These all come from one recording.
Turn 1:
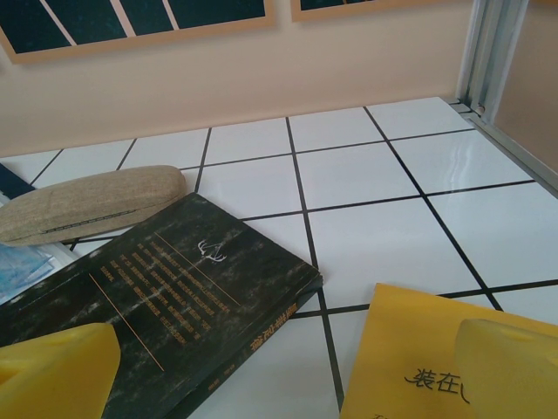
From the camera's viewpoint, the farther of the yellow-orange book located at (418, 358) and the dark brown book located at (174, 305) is the dark brown book.
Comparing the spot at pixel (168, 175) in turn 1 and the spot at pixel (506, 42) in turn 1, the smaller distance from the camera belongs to the spot at pixel (168, 175) in turn 1.
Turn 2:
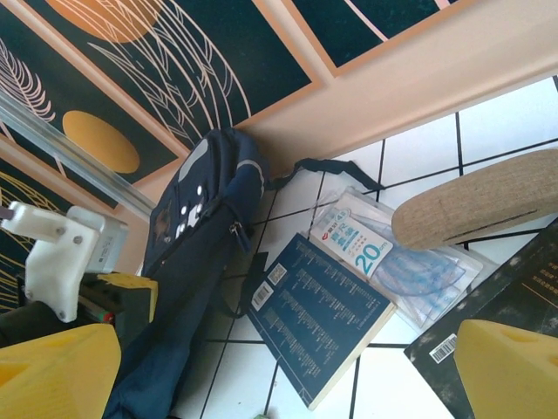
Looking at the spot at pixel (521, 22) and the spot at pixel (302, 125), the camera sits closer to the spot at pixel (521, 22).
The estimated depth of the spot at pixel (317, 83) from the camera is fifty centimetres.
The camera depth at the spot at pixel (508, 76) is forty-one centimetres.
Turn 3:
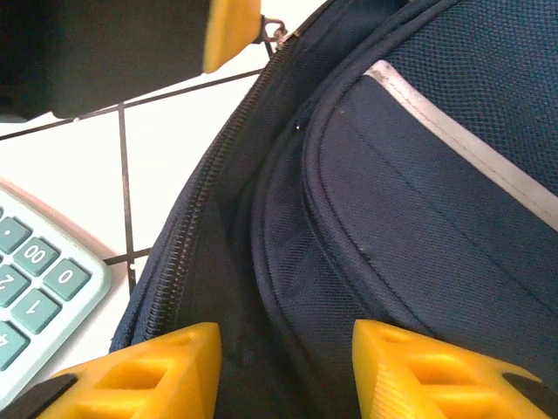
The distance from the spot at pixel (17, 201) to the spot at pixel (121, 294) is eight centimetres.
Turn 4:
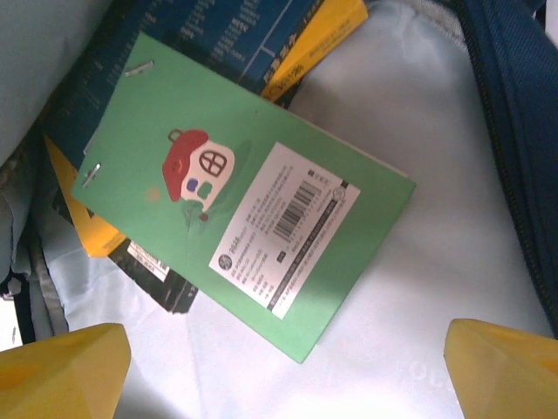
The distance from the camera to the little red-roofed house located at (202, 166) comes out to sixteen centimetres.
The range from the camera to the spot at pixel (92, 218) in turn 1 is twenty-eight centimetres.
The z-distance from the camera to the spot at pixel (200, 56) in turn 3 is nine centimetres.
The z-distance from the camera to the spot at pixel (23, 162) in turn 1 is forty-three centimetres.
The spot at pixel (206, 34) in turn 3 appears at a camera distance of eight centimetres.
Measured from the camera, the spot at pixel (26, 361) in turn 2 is seven centimetres away.
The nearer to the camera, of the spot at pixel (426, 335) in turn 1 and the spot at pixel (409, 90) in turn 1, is the spot at pixel (426, 335) in turn 1.
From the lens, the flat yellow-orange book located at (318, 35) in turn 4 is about sixteen centimetres away.
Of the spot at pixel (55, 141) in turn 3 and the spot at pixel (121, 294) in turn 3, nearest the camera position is the spot at pixel (121, 294) in turn 3.
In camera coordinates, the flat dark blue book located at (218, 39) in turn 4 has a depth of seventeen centimetres.
